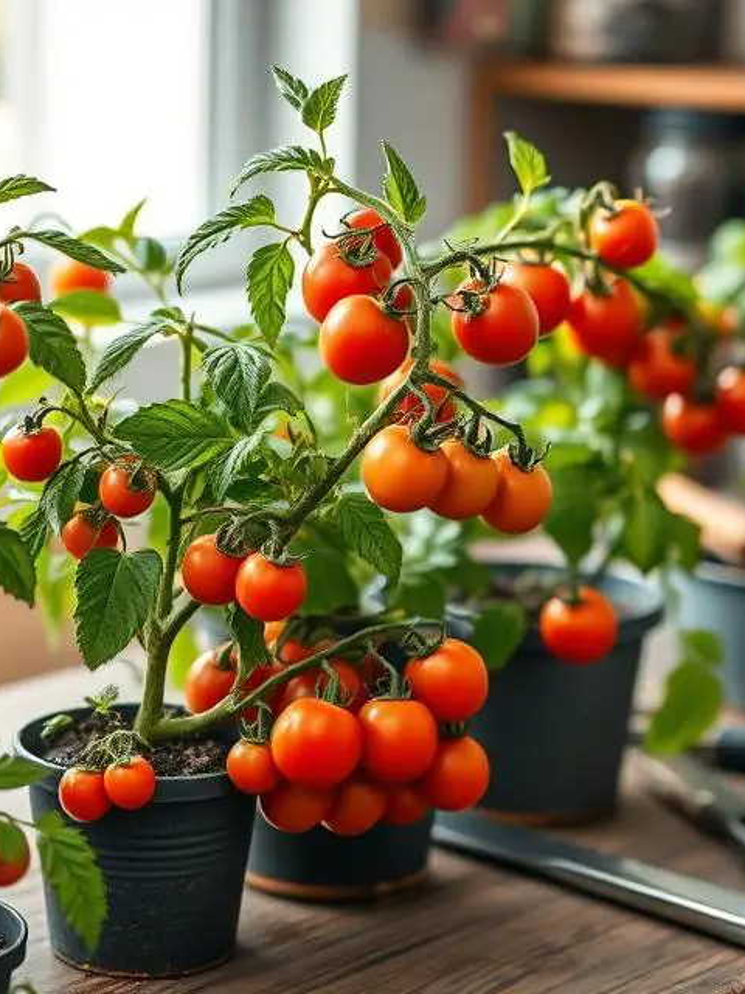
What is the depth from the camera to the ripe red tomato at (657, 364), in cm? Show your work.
Opposite edges: (659, 326), (659, 401)
Physical size across the view ≈ 4.8 cm
Size in the image = 401 - 326 = 75 px
Focal length ≈ 2120 px
Depth = focal length · physical size / size in the image = 2120 · 4.8 / 75 = 135.7 cm
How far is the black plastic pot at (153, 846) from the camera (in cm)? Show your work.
Opposite edges: (92, 709), (93, 973)
Physical size across the view ≈ 13.1 cm
Size in the image = √((93 - 92)² + (973 - 709)²) = 264 px
Depth = focal length · physical size / size in the image = 2120 · 13.1 / 264 = 105.2 cm
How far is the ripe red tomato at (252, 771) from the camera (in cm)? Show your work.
Opposite edges: (252, 741), (252, 795)
Physical size across the view ≈ 2.6 cm
Size in the image = 795 - 741 = 54 px
Depth = focal length · physical size / size in the image = 2120 · 2.6 / 54 = 102.1 cm
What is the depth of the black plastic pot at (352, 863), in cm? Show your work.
Opposite edges: (248, 859), (429, 857)
Physical size across the view ≈ 10.1 cm
Size in the image = √((429 - 248)² + (859 - 857)²) = 181 px
Depth = focal length · physical size / size in the image = 2120 · 10.1 / 181 = 118.3 cm
